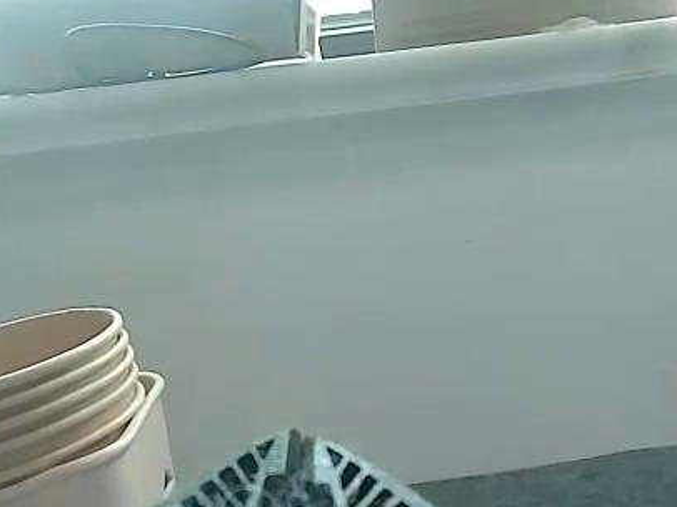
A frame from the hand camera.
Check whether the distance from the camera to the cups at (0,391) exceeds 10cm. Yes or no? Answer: Yes
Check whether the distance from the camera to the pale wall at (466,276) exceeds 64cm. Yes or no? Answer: No
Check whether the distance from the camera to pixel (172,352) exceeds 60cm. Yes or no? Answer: No
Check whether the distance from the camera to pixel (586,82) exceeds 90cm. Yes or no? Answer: No
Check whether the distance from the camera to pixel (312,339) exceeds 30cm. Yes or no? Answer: Yes
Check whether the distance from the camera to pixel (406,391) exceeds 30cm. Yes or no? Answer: Yes
